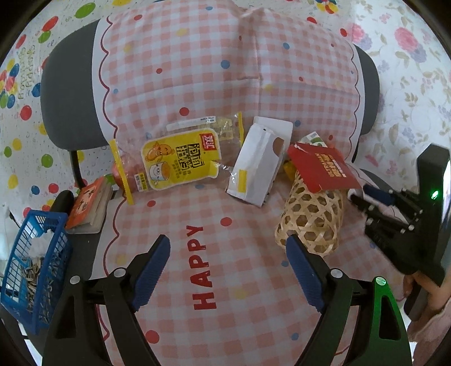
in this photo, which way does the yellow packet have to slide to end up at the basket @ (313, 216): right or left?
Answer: Right.
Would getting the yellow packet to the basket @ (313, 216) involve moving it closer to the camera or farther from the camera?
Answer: Closer.
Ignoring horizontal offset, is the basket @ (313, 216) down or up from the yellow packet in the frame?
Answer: Down.
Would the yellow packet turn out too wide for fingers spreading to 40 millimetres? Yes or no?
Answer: Yes.
